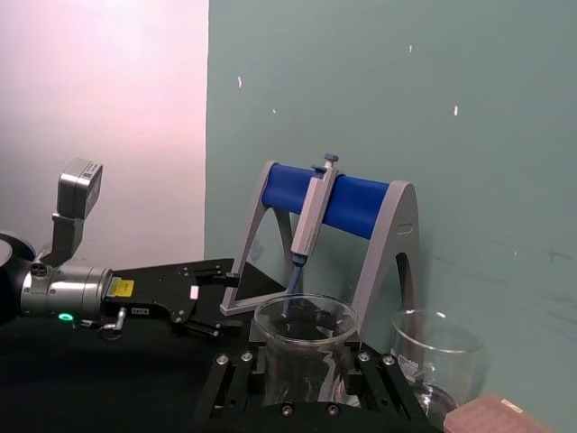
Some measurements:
Query: What's the camera depth reading for point <23, 251>?
Result: Roughly 38.3 cm.
Query: What's the camera depth reading for point <566, 167>?
Result: Roughly 33.4 cm.
Query: What's the camera depth reading for point <226, 276>?
Result: Roughly 44.7 cm.
Query: What's the camera depth reading for point <145, 282>?
Result: Roughly 40.3 cm.
Query: What's the camera depth reading for point <148, 100>?
Result: Roughly 98.8 cm.
Query: What's the camera depth reading for point <364, 246>?
Result: Roughly 56.3 cm.
Query: Depth to point <74, 350>, please.
Result: Roughly 48.7 cm.
Query: Estimate the real-world distance between point <148, 100> and point <145, 282>.
Result: Roughly 74.4 cm.
